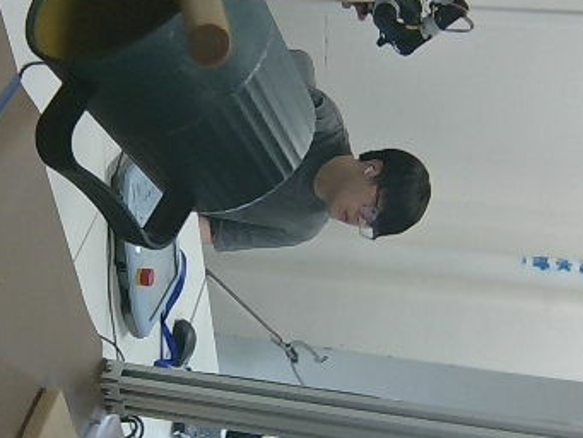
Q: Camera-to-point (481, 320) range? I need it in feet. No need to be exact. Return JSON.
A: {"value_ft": 10}
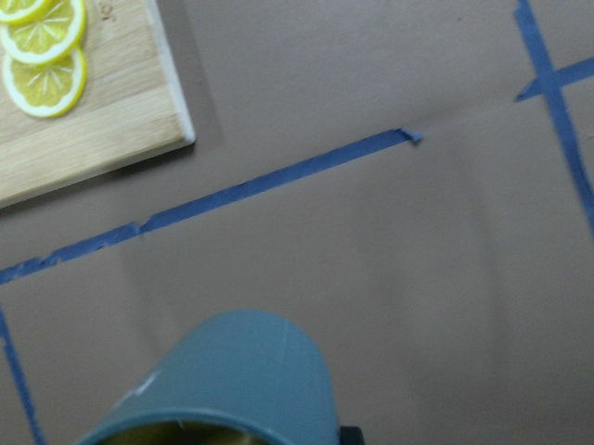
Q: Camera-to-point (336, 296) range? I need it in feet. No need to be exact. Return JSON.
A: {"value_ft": 1}
